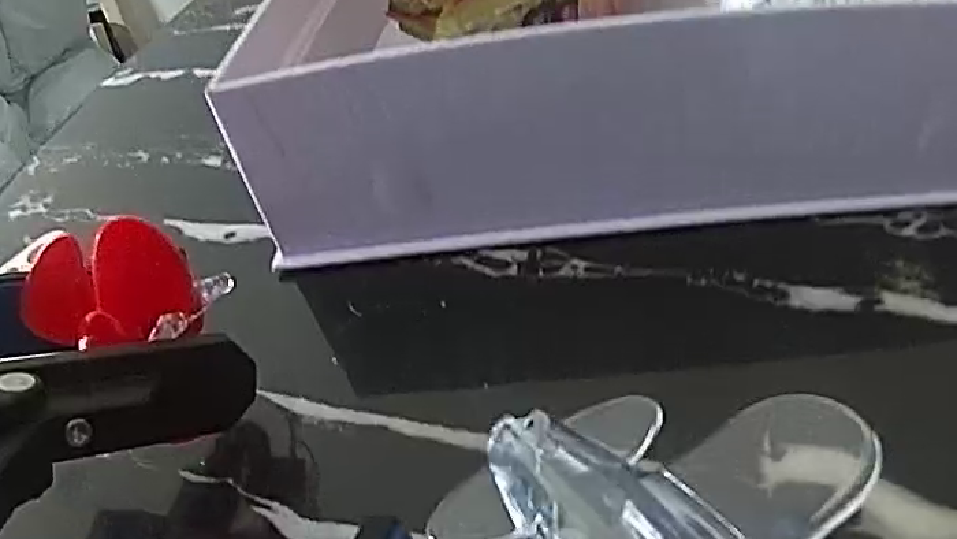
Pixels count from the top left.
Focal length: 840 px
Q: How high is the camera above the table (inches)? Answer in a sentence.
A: The lens's height over the table is 5.7 in.
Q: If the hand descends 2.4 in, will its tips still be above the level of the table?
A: No
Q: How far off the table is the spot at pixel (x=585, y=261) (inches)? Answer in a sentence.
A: The spot at pixel (x=585, y=261) is 0.0 in above the table.
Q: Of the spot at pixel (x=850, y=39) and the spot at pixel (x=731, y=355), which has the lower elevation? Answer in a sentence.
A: The one that's lower is the spot at pixel (x=731, y=355).
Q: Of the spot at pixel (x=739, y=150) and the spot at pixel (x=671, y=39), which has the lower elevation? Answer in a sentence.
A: Of the spot at pixel (x=739, y=150) and the spot at pixel (x=671, y=39), the spot at pixel (x=739, y=150) is lower.
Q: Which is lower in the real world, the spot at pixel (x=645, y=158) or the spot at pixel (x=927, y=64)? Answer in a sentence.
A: Of the spot at pixel (x=645, y=158) and the spot at pixel (x=927, y=64), the spot at pixel (x=645, y=158) is lower.
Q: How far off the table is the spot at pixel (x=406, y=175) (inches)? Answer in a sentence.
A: Measured up from the table, the spot at pixel (x=406, y=175) is at 1.0 in.
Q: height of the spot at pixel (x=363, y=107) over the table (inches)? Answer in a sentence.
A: Measured up from the table, the spot at pixel (x=363, y=107) is at 1.9 in.
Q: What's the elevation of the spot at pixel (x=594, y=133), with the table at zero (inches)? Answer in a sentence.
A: Measured up from the table, the spot at pixel (x=594, y=133) is at 1.2 in.
